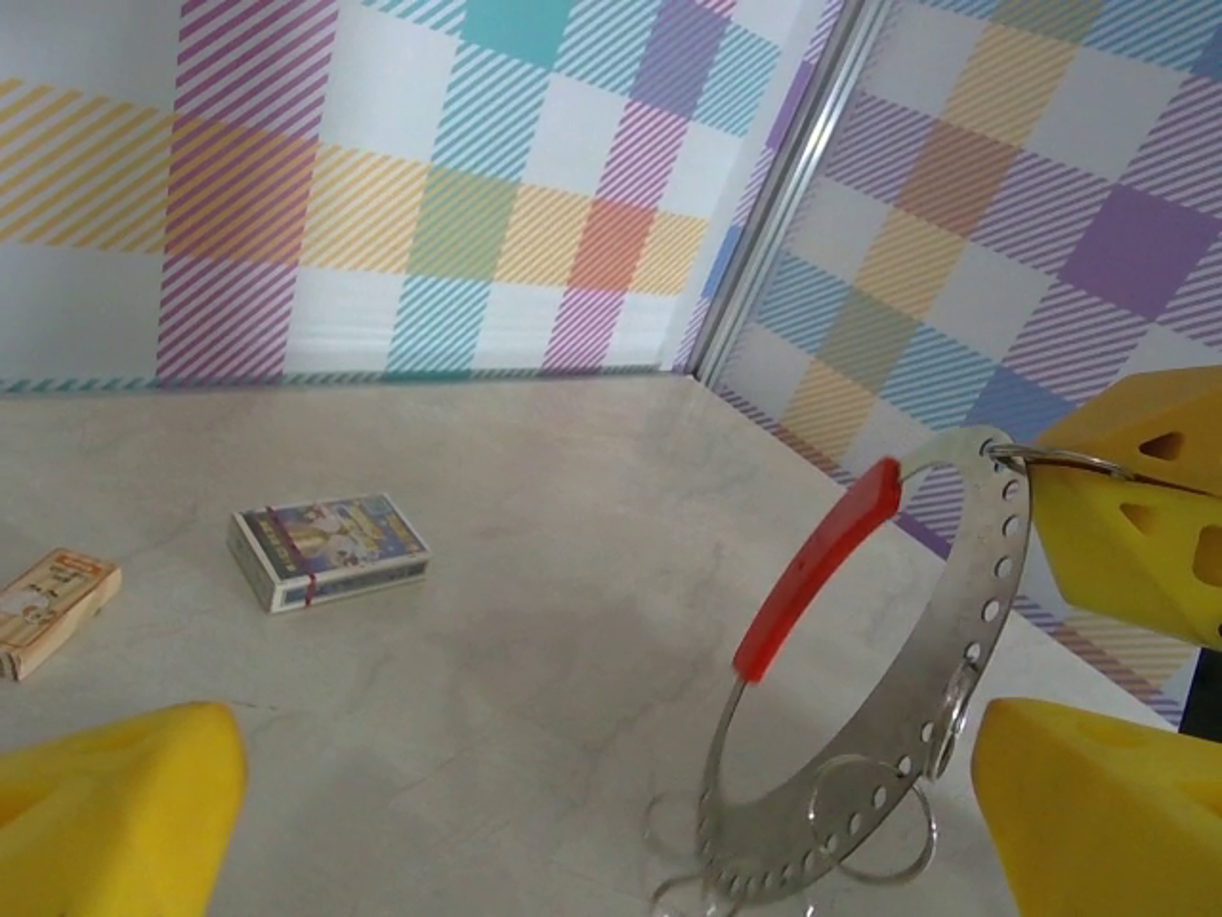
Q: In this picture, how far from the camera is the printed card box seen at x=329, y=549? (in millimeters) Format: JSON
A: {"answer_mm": 386}
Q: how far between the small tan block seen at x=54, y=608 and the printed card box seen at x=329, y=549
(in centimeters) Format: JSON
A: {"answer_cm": 11.8}
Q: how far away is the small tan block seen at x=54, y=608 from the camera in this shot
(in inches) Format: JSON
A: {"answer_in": 12.0}
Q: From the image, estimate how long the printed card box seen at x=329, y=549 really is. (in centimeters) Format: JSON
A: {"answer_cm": 9.1}
